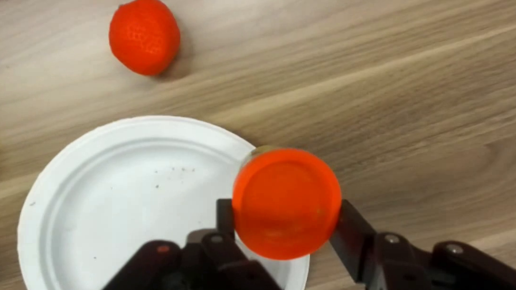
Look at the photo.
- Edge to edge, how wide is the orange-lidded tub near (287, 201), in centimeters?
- Approximately 4.9 cm
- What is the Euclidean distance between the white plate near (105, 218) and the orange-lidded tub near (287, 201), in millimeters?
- Approximately 169 mm
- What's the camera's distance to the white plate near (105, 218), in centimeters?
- Approximately 27.5 cm
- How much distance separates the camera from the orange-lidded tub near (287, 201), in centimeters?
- Approximately 15.9 cm
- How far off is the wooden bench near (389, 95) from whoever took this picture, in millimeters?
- Approximately 253 mm
